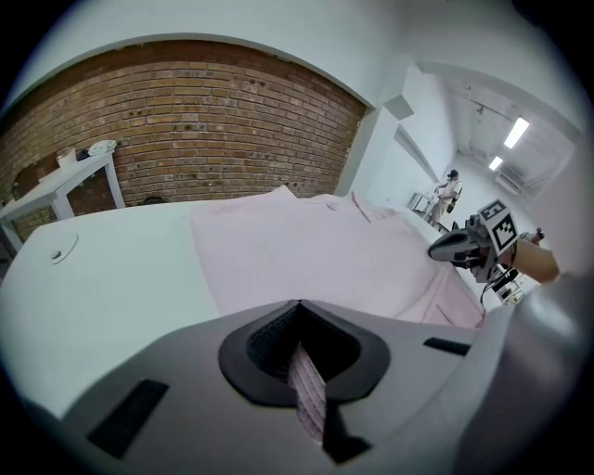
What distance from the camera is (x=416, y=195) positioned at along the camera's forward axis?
327.4 centimetres

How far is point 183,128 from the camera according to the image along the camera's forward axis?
0.622m

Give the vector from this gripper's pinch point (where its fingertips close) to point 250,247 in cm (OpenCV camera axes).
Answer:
(-6.0, -3.8, 4.1)

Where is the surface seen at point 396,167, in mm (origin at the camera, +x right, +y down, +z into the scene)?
(1739, -1152, 1997)

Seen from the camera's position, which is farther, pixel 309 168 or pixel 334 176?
pixel 334 176

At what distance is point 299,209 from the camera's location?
22.7cm

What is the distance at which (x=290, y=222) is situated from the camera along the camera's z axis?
0.197 meters

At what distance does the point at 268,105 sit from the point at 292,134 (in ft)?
0.987

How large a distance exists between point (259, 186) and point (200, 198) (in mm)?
504

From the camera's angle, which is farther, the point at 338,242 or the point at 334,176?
the point at 334,176

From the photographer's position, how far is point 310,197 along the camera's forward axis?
1562 millimetres

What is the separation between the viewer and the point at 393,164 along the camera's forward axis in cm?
191.6

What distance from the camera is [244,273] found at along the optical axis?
0.133 metres

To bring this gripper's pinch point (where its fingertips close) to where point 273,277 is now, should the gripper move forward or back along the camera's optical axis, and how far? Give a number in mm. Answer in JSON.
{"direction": "forward", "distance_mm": 28}

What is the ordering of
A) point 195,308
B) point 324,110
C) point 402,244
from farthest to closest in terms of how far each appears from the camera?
1. point 324,110
2. point 402,244
3. point 195,308

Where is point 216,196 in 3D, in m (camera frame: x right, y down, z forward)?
(-0.662, -0.311, 1.051)

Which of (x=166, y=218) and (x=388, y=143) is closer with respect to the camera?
(x=166, y=218)

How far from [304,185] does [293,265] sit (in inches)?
54.37

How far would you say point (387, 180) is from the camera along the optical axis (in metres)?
2.110

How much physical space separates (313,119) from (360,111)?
59.8 cm

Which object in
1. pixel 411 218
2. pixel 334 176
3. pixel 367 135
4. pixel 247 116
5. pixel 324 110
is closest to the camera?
pixel 411 218

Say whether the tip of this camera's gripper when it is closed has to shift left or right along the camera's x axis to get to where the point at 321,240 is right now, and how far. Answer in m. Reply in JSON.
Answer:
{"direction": "right", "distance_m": 0.027}

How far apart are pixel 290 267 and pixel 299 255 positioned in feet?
0.065

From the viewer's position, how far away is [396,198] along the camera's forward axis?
2.758m

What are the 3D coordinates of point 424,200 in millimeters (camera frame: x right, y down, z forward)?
(4367, -1120, 3734)

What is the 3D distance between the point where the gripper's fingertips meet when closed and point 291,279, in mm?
35

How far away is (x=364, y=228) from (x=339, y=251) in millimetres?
92
